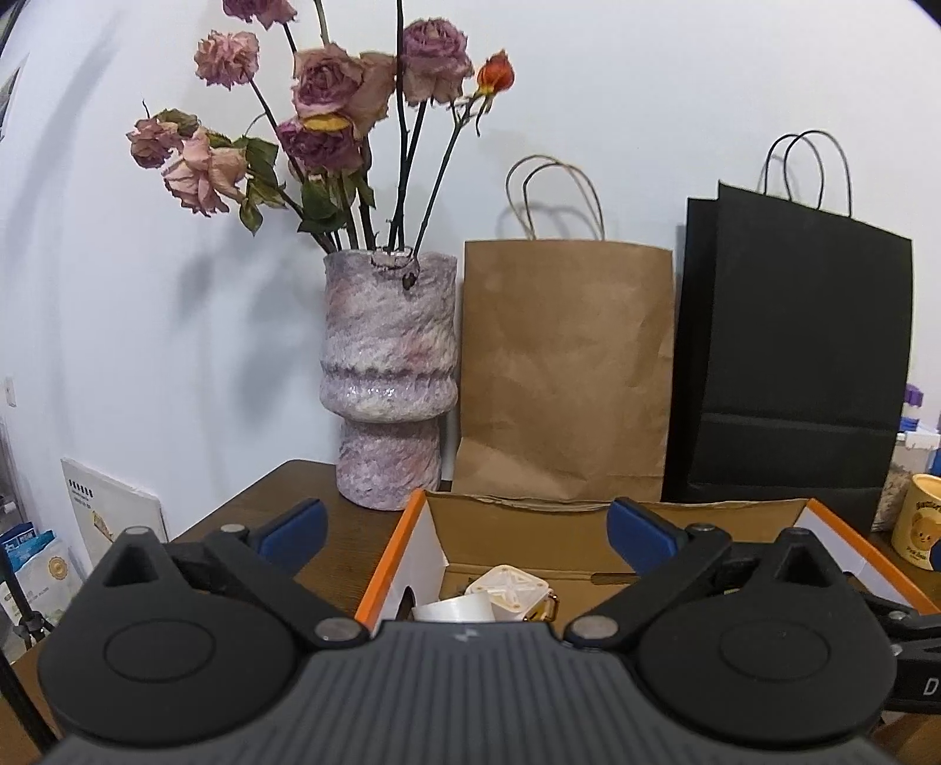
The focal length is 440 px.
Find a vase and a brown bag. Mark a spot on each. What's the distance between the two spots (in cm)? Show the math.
Vase: pixel (390, 349), depth ≈ 35.2 cm
Brown bag: pixel (566, 336), depth ≈ 38.4 cm
Gap across the image ≈ 15.2 cm
Depth gap = 38.4 − 35.2 = 3.2 cm
Straight-line distance = √(gap across the image² + depth gap²) = √(15.2² + 3.2²) = 15.5 cm
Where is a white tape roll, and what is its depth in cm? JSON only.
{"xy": [475, 606], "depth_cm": 21.1}
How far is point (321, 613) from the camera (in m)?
0.061
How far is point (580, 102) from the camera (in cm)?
38.5
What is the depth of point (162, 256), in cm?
52.3
